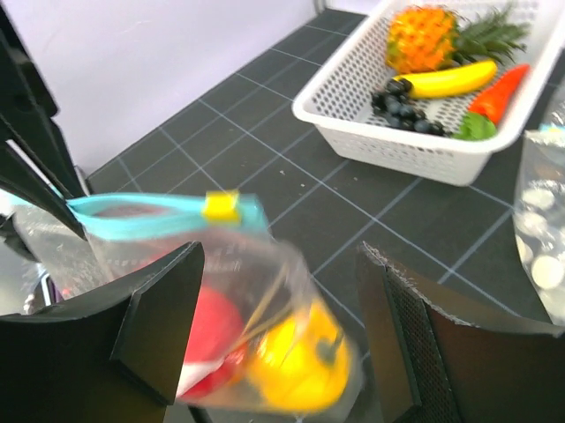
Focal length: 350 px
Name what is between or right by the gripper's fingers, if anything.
A clear bag with red and yellow items inside
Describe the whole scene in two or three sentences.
A see-through bag with a teal zip edge and a yellow slider sits by the dark gripper fingers, with red and yellow items inside it. Behind it, on a dark tiled surface, is a white basket holding a pineapple, a banana, dark grapes and a long red item that look like toys. Another clear bag is partly visible at the right edge, and black mechanical parts show at the left.
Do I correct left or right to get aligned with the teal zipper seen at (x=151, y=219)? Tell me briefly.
From what I can see, left.
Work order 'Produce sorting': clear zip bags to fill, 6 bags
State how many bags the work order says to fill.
6 bags
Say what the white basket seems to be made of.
Plastic
